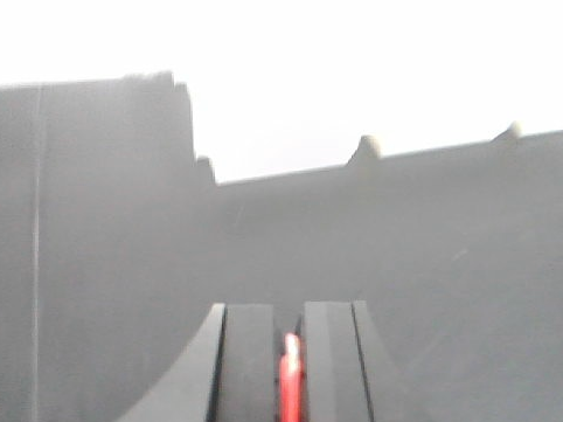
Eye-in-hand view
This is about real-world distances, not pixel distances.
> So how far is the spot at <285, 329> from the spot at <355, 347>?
About 33.0 cm.
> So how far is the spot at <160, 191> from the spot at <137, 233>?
About 5.6 cm.
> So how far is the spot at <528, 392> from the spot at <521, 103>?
About 28.6 cm.
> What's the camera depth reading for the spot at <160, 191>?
About 52.8 cm.
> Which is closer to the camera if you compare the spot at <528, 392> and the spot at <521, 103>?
The spot at <528, 392>.
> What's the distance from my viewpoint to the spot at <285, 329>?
About 42.2 cm.
